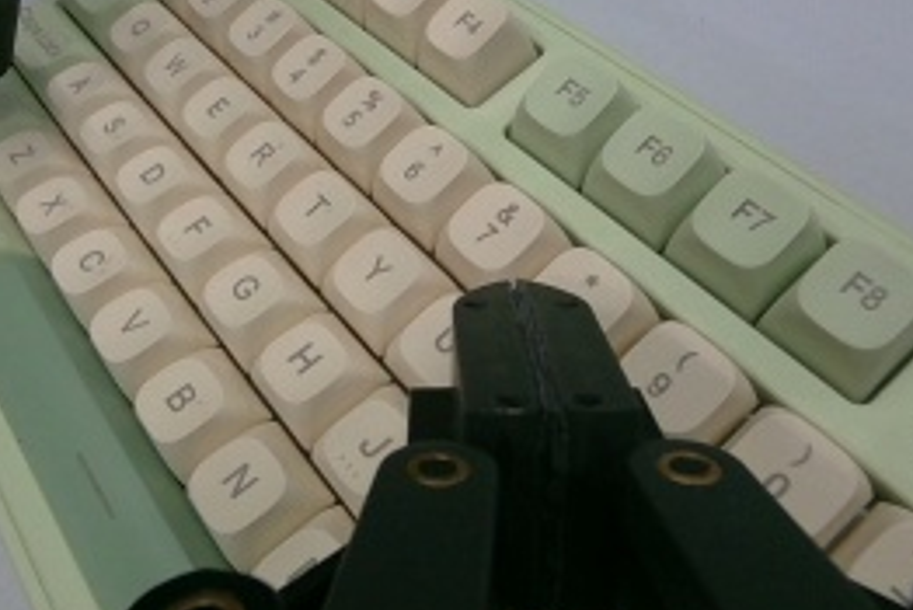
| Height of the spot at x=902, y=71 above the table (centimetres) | 0.0 |
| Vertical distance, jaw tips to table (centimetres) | 3.5 |
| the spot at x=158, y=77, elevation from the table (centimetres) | 3.0 |
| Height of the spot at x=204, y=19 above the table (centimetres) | 3.2 |
